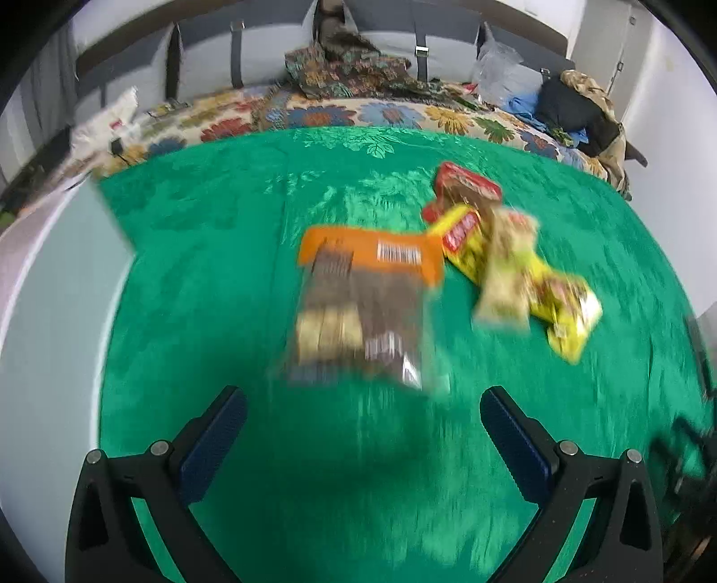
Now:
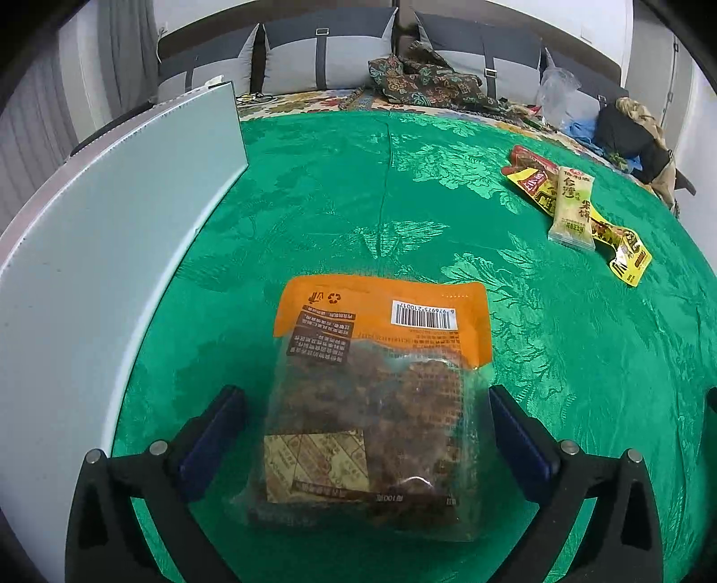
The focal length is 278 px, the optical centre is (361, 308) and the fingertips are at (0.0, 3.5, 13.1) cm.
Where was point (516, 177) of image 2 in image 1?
[439, 226]
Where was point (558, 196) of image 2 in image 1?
[490, 257]
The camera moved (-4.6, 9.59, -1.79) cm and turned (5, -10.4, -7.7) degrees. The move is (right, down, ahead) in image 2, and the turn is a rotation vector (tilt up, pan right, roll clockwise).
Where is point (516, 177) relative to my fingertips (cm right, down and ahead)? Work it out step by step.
Match in image 1: (439, 226)
Lens distortion: too large to triangulate
Depth by eye ≈ 22.1 cm
Right of the camera ≈ 15.3 cm
Down from the camera ≈ -13.0 cm
Offset = (right, down, depth) - fingertips = (15.3, -13.0, 22.1) - (0.0, 3.5, 13.1) = (15.3, -16.5, 9.0) cm
Between the fingers? no
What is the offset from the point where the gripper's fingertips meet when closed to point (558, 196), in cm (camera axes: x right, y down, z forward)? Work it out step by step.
Match in image 1: (490, 257)
Lens distortion: too large to triangulate
Depth by eye ≈ 18.6 cm
Right of the camera ≈ 17.6 cm
Down from the camera ≈ -10.1 cm
Offset = (right, down, depth) - fingertips = (17.6, -10.1, 18.6) - (0.0, 3.5, 13.1) = (17.6, -13.6, 5.5) cm
Between the fingers? no
